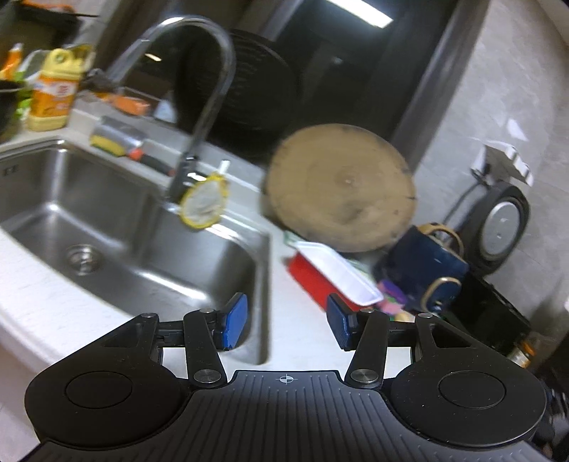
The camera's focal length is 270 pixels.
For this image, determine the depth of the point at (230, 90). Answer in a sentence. It's roughly 58.4 centimetres from the lens.
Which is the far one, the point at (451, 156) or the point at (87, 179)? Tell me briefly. Probably the point at (451, 156).
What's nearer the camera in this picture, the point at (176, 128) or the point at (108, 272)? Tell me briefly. Should be the point at (108, 272).
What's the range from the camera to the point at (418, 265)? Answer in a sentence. I'd estimate 56.0 centimetres.
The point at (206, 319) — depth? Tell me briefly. About 9.6 centimetres from the camera.
